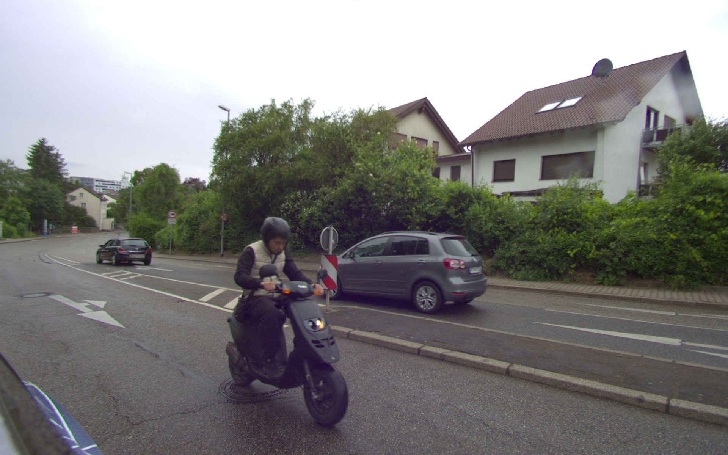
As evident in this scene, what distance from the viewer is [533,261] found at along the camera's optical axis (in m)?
13.0

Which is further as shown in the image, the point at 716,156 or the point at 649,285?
the point at 716,156

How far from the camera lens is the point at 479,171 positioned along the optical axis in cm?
2576

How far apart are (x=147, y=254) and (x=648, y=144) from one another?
2734cm

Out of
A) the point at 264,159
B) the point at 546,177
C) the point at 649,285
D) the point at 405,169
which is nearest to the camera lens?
the point at 649,285

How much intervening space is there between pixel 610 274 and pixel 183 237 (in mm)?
29781

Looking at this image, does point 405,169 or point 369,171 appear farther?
point 369,171

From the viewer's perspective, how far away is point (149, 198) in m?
47.1

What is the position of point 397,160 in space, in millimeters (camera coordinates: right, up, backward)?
(1956, 3174, -18658)

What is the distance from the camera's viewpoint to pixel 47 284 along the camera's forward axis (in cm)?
1170

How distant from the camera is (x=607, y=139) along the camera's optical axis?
61.9 ft

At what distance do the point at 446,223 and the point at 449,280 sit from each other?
32.2 ft

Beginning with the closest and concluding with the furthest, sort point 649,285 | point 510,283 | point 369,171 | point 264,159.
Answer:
point 510,283, point 649,285, point 369,171, point 264,159

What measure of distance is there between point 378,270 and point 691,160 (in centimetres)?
1278

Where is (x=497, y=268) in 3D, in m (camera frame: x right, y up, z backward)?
(2.49, -0.73, -6.77)

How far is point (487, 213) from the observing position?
49.2 ft

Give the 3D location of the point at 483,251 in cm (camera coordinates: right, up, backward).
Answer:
(226, -44, -681)

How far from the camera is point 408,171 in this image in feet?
56.8

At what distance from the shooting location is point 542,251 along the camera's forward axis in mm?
12695

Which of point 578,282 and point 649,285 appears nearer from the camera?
point 649,285

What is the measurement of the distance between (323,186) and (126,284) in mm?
10882

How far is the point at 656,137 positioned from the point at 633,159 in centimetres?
312

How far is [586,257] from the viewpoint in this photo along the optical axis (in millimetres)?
11957
